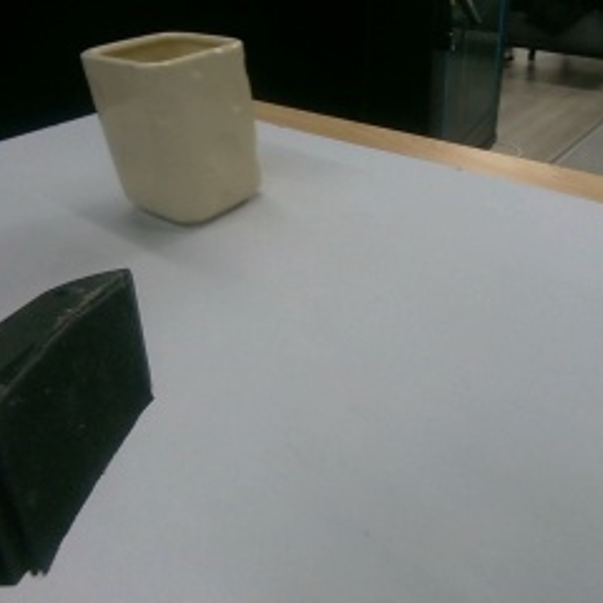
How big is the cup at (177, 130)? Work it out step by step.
Real size ~ 13.5 cm
Opposite edges: (158, 33), (196, 222)
Size in pixels = sqrt((196 - 158)**2 + (222 - 33)**2) = 193 px
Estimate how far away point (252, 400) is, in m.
0.248
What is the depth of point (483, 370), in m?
0.259
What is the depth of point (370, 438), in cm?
22.9
